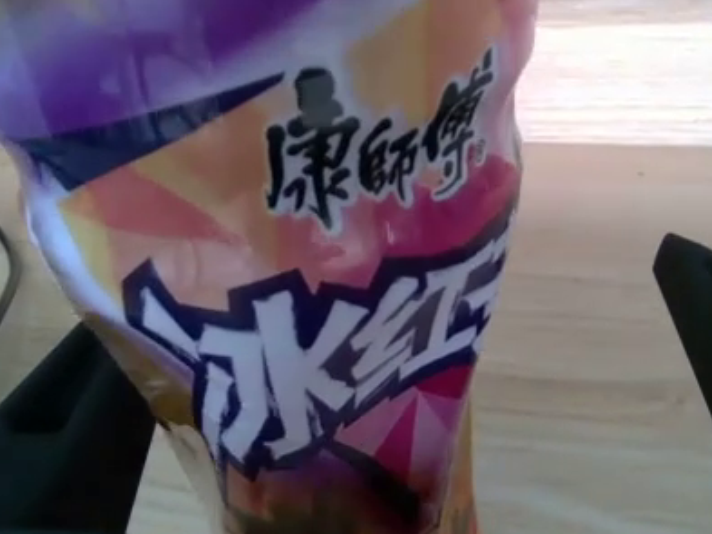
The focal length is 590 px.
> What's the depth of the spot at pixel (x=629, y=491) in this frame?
The spot at pixel (x=629, y=491) has a depth from the camera of 6.4 in.
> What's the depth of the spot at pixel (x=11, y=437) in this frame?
The spot at pixel (x=11, y=437) has a depth from the camera of 3.0 in.
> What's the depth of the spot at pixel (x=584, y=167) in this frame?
The spot at pixel (x=584, y=167) has a depth from the camera of 11.8 in.
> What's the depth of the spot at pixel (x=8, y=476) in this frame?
The spot at pixel (x=8, y=476) has a depth from the camera of 2.8 in.
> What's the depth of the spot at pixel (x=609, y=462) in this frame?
The spot at pixel (x=609, y=462) has a depth from the camera of 6.7 in.
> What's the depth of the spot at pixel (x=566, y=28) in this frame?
The spot at pixel (x=566, y=28) has a depth from the camera of 11.7 in.
